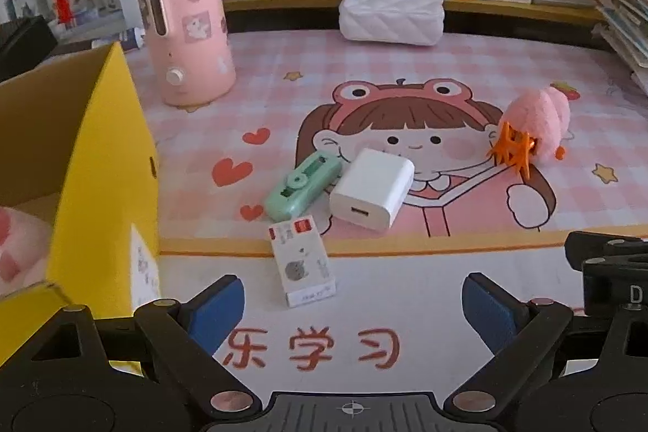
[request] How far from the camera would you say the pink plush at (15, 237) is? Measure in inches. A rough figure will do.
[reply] 7 inches
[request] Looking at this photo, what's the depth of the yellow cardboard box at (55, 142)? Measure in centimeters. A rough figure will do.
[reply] 27 centimeters
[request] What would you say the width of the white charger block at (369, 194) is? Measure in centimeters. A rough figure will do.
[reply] 4 centimeters
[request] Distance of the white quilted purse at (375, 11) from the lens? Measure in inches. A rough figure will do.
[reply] 18 inches
